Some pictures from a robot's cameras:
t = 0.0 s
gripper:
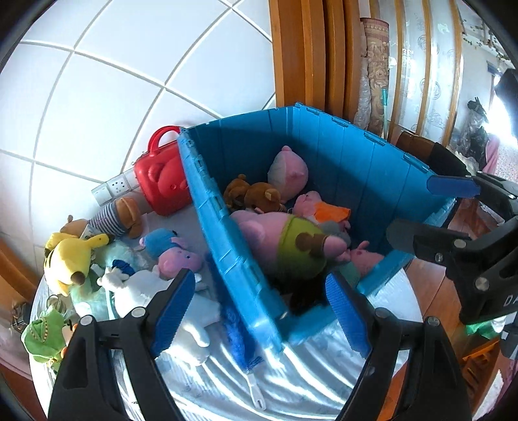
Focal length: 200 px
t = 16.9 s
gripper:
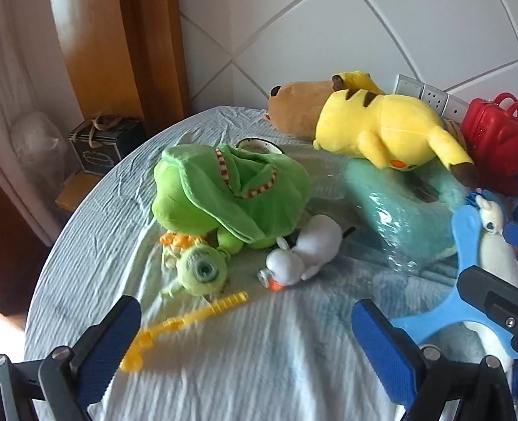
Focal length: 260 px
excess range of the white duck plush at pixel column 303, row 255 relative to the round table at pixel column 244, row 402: 104 millimeters.
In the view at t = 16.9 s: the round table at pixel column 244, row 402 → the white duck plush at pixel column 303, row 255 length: 213 millimeters.
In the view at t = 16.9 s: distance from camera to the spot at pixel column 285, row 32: 576 millimeters.
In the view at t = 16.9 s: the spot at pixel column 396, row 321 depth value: 299 millimeters.
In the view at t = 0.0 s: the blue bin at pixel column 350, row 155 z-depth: 465 millimeters.
